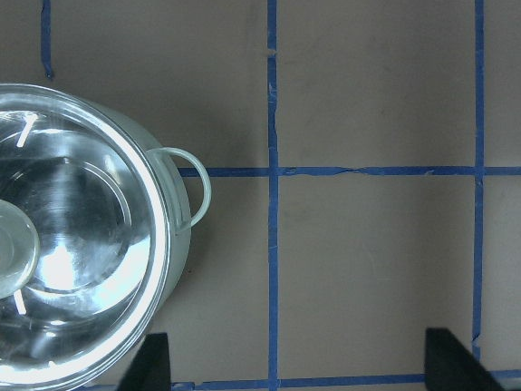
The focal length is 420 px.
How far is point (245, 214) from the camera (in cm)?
46.3
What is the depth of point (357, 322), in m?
0.473
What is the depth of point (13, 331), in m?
0.380
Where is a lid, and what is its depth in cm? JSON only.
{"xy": [71, 241], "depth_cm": 42.0}
